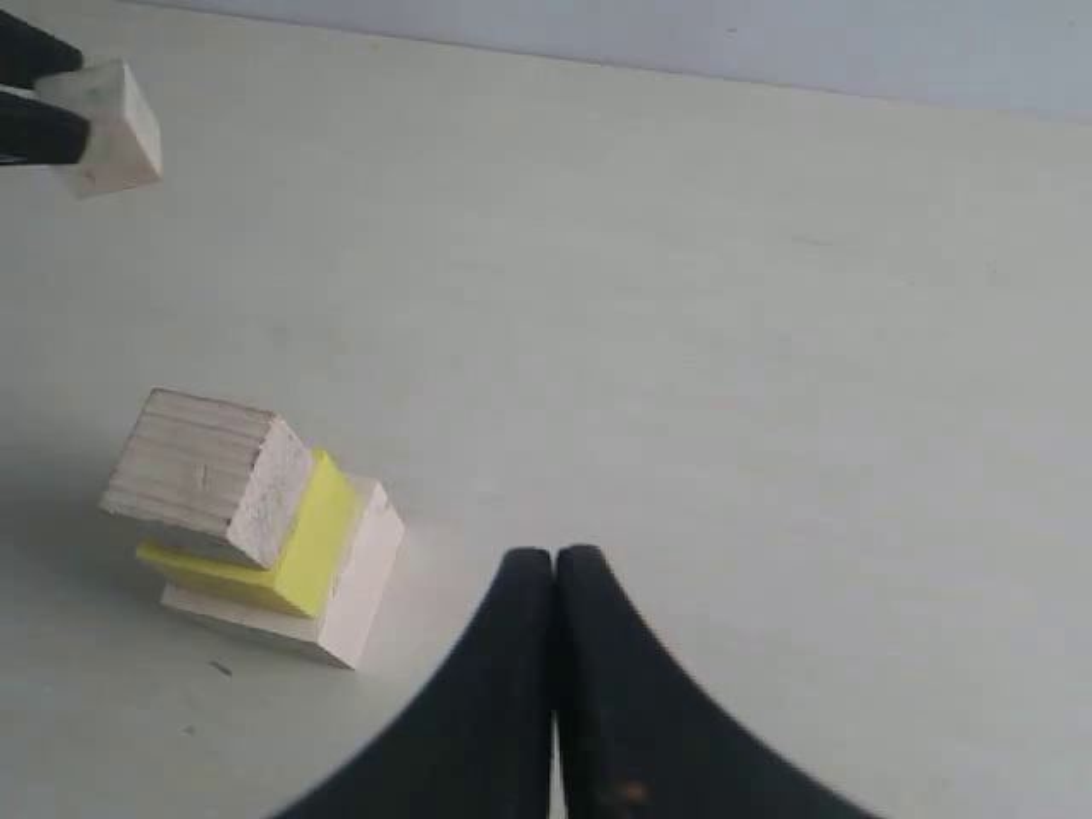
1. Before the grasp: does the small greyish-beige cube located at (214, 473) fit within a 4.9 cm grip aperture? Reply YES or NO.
NO
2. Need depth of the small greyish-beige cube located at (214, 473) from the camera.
30.3 cm
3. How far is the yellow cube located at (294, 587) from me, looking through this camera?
35.6 cm
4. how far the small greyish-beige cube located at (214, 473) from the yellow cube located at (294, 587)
7.7 cm
